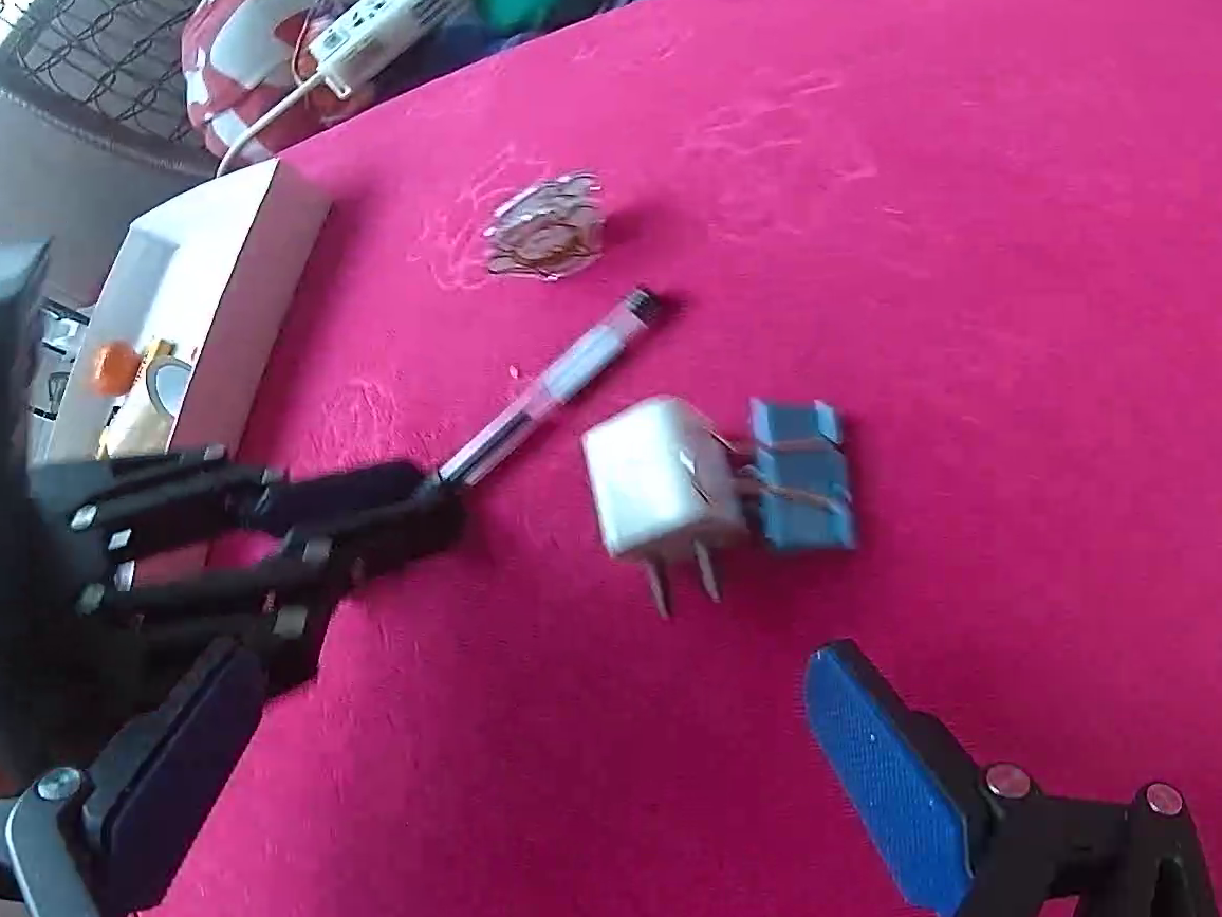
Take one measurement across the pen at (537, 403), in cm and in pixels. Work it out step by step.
Actual span: about 8.6 cm
Edge pixels: (447, 485), (658, 295)
Span in the image = sqrt((658 - 447)^2 + (485 - 295)^2) = 284 px
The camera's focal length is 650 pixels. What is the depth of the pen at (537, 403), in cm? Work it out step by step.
Depth = focal length * actual span / span in the image = 650 * 8.6 / 284 = 19.7 cm
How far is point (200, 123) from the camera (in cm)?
40.7
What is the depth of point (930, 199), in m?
0.140
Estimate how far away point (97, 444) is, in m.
0.439
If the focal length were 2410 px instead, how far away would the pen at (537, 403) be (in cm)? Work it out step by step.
Depth = focal length * actual span / span in the image = 2410 * 8.6 / 284 = 73.0 cm
